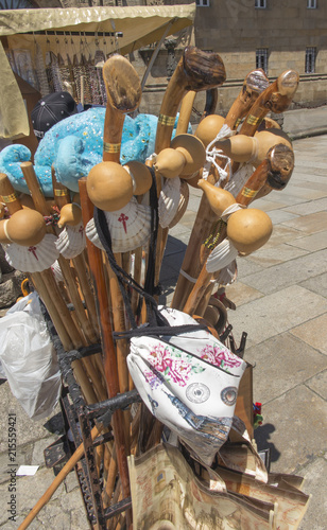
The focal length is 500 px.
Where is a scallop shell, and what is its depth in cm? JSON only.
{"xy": [124, 227], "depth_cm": 84.3}
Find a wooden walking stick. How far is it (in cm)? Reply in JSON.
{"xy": [107, 340], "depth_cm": 97.8}
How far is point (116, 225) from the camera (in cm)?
83.9
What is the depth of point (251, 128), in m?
0.915
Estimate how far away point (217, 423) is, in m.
0.834
